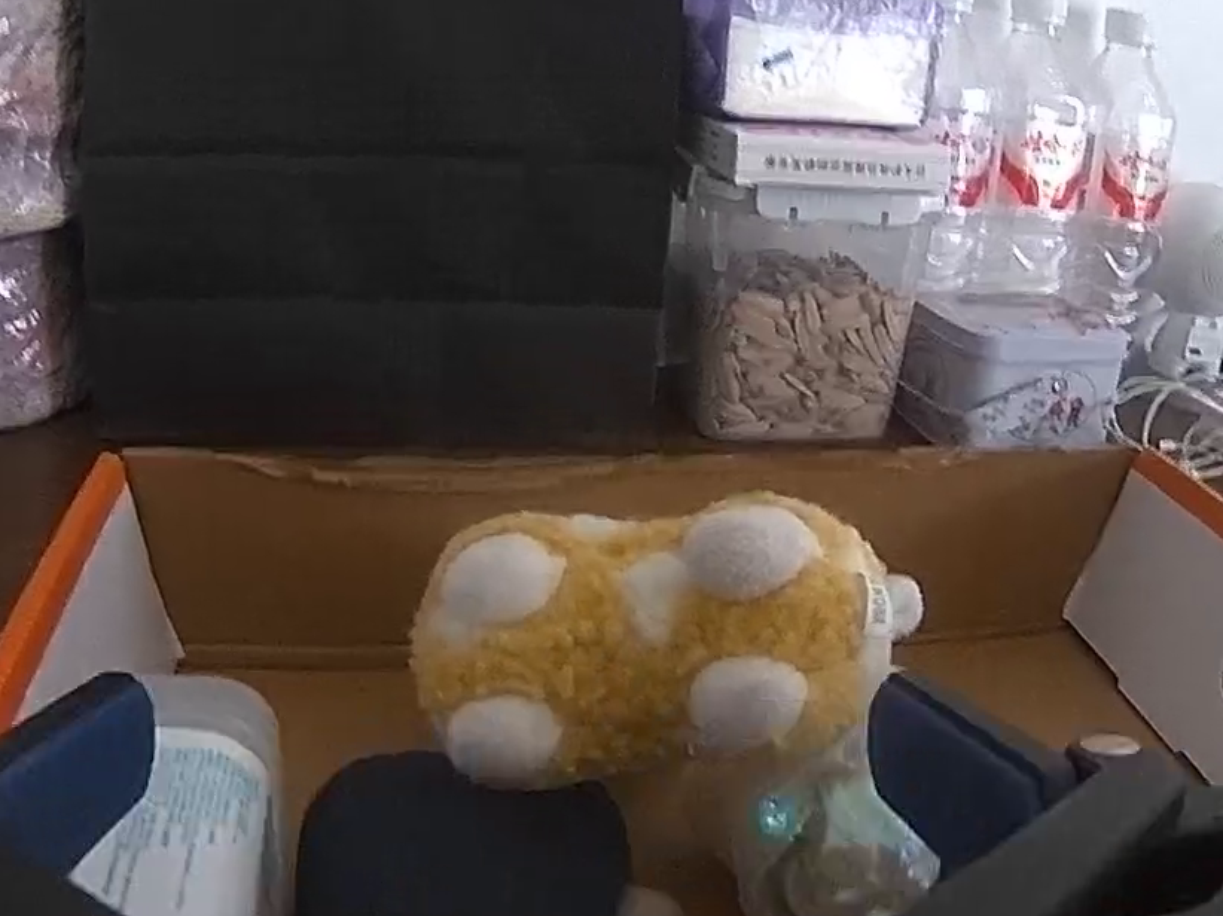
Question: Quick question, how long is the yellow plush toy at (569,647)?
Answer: About 0.112 metres, I think.

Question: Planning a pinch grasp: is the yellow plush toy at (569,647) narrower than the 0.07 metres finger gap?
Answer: Yes

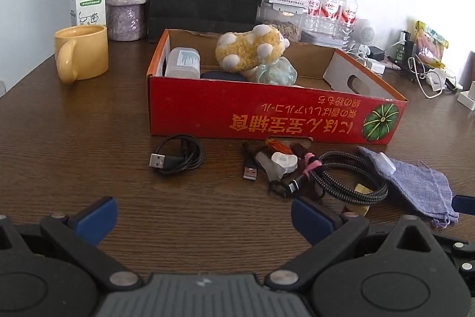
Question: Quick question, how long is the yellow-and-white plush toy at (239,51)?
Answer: About 0.107 metres, I think.

